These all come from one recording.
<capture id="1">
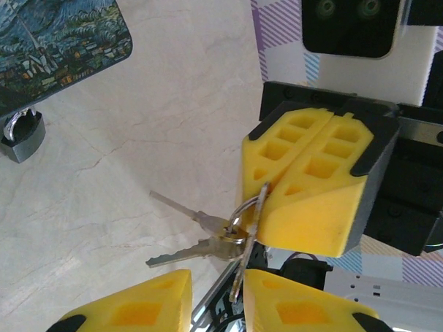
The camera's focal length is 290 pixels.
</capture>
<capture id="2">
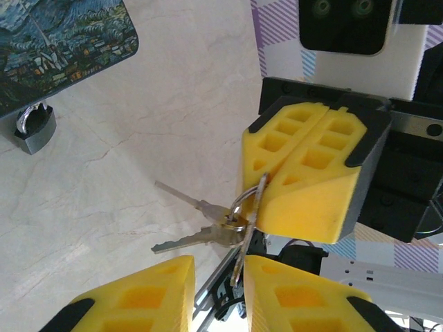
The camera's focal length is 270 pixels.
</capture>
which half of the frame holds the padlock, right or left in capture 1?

Left.

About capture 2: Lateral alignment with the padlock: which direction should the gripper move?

Left.

